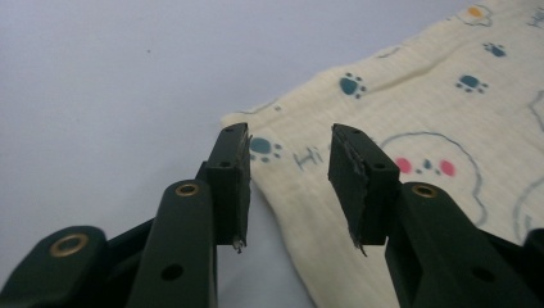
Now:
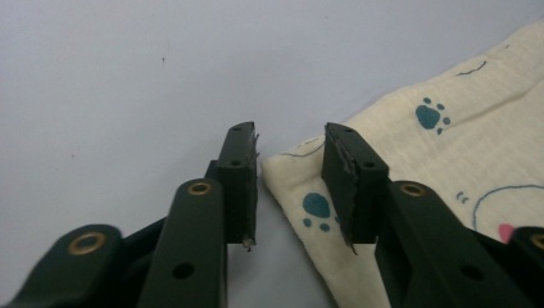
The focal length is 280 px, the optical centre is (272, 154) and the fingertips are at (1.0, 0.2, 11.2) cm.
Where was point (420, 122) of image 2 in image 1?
[342, 90]
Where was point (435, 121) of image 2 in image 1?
[354, 89]
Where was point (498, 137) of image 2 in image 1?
[403, 101]
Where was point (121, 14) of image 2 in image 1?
[114, 18]
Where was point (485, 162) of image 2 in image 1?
[392, 118]
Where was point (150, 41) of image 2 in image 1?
[138, 38]
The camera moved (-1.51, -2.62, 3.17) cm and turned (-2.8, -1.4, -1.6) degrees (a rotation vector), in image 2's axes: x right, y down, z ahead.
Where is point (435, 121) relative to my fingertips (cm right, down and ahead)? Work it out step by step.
Same point in image 1: (354, 89)
Lens distortion: small
With the camera's turn undone = (354, 89) rotated by (2.8, 1.4, 1.6) degrees = (365, 76)
Shift in x = 365 − 435 = -70 px
Pixels from centre = 365 − 272 = 93 px
Depth = (focal length × move right − pixels from centre × move ahead) / shift = (280 × (-1.51) − 93 × 3.17) / (-70) = (-422.8 − 294.81) / (-70) = -717.61 / (-70) = 10.3 cm
Right of the camera = (x − centre x) × depth / focal length = (435 − 272) × 10.3 / 280 = 6.0 cm
Down from the camera = (y − centre y) × depth / focal length = (121 − 154) × 10.3 / 280 = -1.2 cm
Offset = (right, down, depth) − fingertips = (6.0, -1.2, 10.3) − (1.0, 0.2, 11.2) = (5.0, -1.4, -0.9) cm
Is that point where the fingertips would close? no
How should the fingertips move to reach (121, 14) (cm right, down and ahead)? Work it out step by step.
Same point in image 1: (114, 18)
Lens distortion: small
With the camera's turn undone = (114, 18) rotated by (2.8, 1.4, 1.6) degrees = (123, -2)
Shift in y = -2 − 14 = -16 px
Pixels from centre = -2 − 154 = -156 px
Depth = (focal length × move down − pixels from centre × move ahead) / shift = (280 × (-2.62) − (-156) × 3.17) / (-16) = (-733.6 − (-494.52)) / (-16) = -239.08 / (-16) = 14.9 cm
Right of the camera = (x − centre x) × depth / focal length = (121 − 272) × 14.9 / 280 = -8.0 cm
Down from the camera = (y − centre y) × depth / focal length = (14 − 154) × 14.9 / 280 = -7.5 cm
Offset = (right, down, depth) − fingertips = (-8.0, -7.5, 14.9) − (1.0, 0.2, 11.2) = (-9.0, -7.7, 3.7) cm
Is that point where the fingertips would close? no
